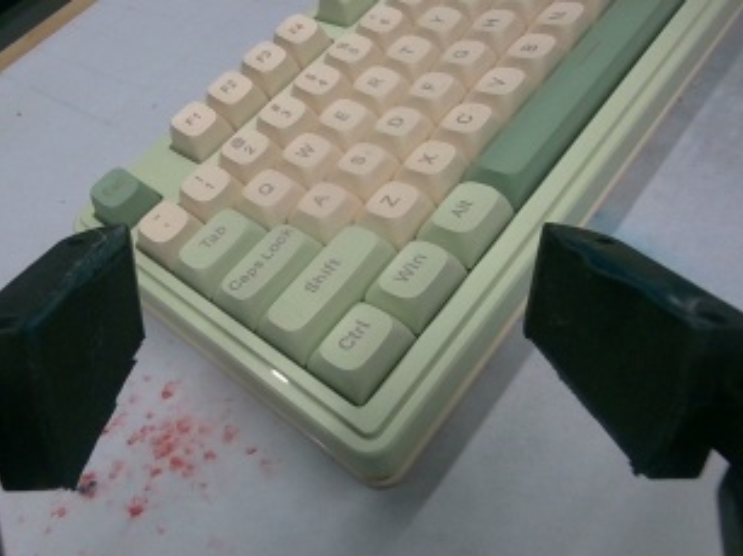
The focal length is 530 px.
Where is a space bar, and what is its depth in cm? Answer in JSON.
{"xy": [511, 165], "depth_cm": 14.5}
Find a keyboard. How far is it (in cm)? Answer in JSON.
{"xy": [340, 197], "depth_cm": 15.5}
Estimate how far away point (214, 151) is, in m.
0.188
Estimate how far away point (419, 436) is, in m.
0.129
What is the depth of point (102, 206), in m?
0.174
